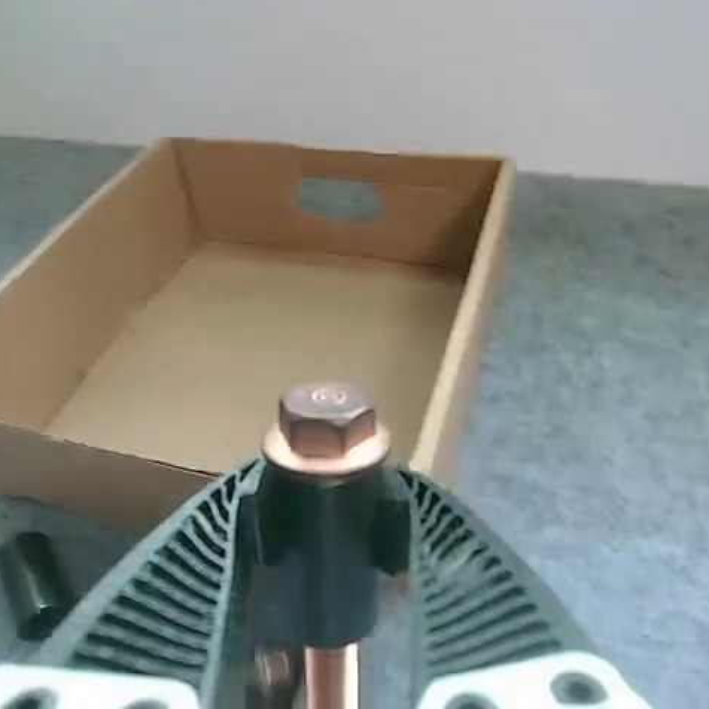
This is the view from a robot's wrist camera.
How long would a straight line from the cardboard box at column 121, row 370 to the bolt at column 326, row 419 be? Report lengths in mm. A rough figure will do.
Approximately 240 mm.

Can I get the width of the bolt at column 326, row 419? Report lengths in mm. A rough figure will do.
Approximately 16 mm.

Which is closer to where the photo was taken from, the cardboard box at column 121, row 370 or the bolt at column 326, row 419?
The bolt.

